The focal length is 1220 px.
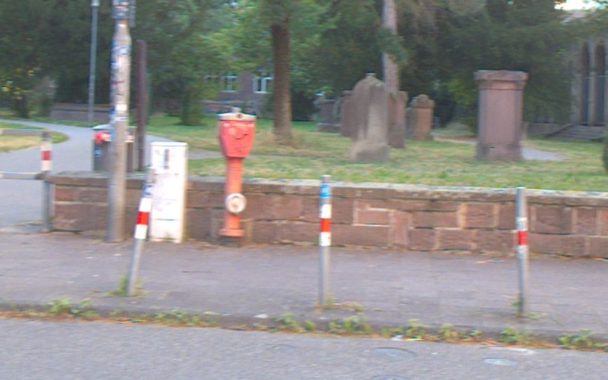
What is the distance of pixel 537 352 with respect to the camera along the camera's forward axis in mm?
8601

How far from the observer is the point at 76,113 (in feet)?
177

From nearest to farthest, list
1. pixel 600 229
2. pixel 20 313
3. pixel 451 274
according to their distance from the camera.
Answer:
pixel 20 313, pixel 451 274, pixel 600 229

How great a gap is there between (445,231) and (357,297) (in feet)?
8.67

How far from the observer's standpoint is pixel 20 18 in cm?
5394

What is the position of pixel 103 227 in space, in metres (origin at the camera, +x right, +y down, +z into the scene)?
(-2.02, 0.36, 12.39)

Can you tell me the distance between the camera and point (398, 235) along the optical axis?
40.1ft

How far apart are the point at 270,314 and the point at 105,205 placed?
12.4 ft

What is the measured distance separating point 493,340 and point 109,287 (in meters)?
3.13

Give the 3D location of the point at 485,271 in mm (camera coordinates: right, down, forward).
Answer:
(1673, 707, 11377)

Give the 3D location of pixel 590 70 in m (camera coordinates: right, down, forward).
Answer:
(14.71, -5.83, 62.56)

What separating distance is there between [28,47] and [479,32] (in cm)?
1962

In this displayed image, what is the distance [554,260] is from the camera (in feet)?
39.7

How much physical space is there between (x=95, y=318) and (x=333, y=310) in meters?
1.77

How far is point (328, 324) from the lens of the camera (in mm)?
8956

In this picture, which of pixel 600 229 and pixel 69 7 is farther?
pixel 69 7

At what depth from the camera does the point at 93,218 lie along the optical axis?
1241cm

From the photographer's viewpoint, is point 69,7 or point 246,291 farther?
point 69,7

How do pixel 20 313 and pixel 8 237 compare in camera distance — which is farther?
pixel 8 237

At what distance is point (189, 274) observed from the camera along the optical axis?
35.0 ft

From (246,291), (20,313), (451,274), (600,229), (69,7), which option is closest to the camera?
(20,313)

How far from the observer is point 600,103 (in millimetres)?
62245

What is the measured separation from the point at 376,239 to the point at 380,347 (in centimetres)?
378
